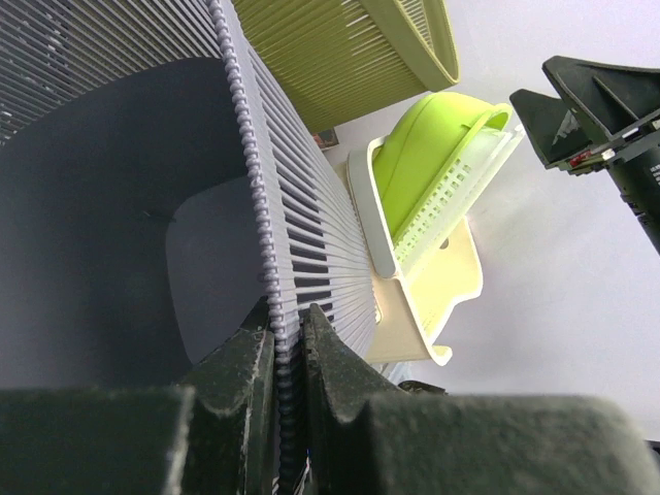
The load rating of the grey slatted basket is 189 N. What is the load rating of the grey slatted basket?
189 N

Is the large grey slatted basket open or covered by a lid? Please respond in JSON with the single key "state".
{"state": "open"}

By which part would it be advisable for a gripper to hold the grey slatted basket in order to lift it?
By its rim.

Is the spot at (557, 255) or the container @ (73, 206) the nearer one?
the container @ (73, 206)

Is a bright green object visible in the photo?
Yes, a bright green object is visible.

